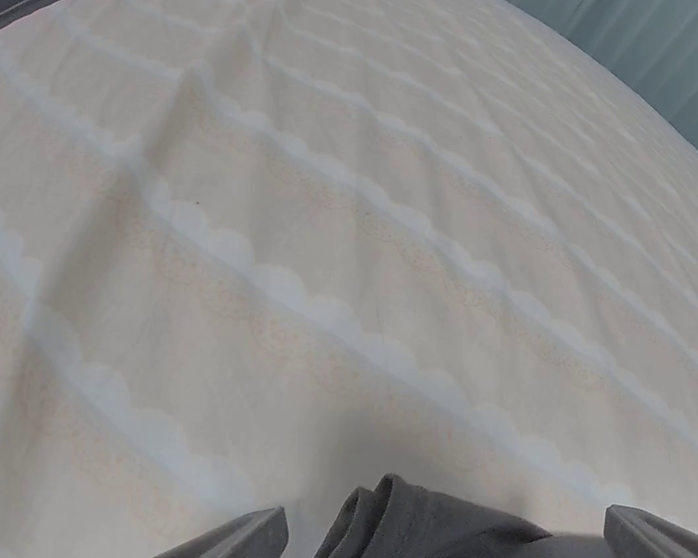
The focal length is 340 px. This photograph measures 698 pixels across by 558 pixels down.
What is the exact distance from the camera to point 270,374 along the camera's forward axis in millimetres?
129

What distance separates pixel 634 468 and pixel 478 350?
4.61 inches

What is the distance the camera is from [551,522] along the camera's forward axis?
0.352 feet

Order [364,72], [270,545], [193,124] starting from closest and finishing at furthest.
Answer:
[270,545], [193,124], [364,72]

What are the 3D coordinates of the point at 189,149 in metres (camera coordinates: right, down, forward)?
(-0.088, -0.071, 0.185)

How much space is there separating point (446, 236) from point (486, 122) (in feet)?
0.532

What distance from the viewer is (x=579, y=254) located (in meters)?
0.212

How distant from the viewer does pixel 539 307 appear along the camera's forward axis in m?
0.175

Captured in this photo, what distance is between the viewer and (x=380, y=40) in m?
0.338

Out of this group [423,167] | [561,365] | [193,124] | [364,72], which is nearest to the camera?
[561,365]

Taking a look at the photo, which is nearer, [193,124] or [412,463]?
[412,463]

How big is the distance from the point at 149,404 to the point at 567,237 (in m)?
0.262

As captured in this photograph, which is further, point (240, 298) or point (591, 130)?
point (591, 130)

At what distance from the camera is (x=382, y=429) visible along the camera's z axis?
124mm

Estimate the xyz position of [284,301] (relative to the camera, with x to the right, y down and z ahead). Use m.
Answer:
(-0.027, 0.009, 0.147)

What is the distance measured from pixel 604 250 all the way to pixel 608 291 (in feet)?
0.149

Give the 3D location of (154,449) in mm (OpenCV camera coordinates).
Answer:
(-70, 54, 106)

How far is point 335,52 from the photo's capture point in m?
0.293

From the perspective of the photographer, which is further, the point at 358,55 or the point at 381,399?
the point at 358,55

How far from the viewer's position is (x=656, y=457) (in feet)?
0.427

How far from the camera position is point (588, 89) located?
496 mm

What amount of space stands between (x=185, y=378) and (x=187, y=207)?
0.082 metres

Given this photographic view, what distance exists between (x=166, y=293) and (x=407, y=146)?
17.2cm
